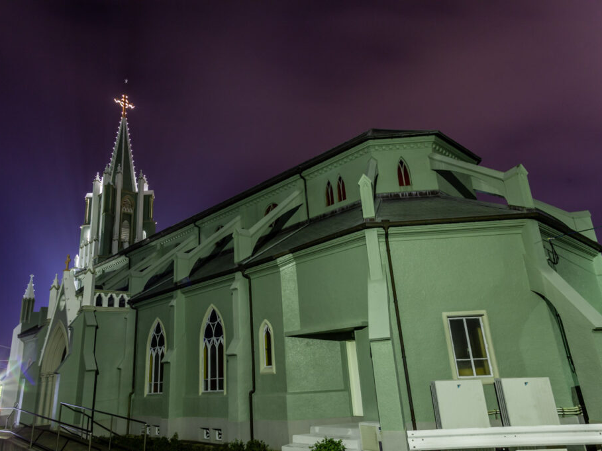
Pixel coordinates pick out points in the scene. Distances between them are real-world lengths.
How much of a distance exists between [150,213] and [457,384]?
3612 centimetres

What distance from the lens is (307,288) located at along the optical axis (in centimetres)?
1423

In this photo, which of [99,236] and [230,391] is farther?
[99,236]

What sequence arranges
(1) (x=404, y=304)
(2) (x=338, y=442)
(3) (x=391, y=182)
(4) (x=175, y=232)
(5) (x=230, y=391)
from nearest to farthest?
(2) (x=338, y=442) < (1) (x=404, y=304) < (5) (x=230, y=391) < (3) (x=391, y=182) < (4) (x=175, y=232)

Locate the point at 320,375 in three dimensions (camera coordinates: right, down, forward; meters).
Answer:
(0.60, 4.75, 14.00)

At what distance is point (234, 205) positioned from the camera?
75.4ft

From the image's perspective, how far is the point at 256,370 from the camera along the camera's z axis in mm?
14774

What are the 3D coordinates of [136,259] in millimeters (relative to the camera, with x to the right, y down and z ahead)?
(-10719, 2223, 28587)

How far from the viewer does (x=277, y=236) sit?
18.9 m

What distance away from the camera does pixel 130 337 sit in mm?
20621

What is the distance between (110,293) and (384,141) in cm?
1460

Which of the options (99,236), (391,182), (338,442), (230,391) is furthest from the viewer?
(99,236)

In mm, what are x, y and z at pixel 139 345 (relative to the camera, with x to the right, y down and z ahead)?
(-7450, 5537, 20200)

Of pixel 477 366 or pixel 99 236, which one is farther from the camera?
pixel 99 236

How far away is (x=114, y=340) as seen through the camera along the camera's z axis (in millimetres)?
20581

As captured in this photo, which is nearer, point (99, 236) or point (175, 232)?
point (175, 232)

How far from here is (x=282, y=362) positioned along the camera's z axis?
14035 millimetres

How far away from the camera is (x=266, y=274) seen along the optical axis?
606 inches

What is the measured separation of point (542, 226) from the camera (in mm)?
13274

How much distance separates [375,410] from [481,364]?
3036mm

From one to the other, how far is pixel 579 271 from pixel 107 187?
35827 millimetres

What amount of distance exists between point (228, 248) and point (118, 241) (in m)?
20.0

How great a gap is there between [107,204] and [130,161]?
619cm
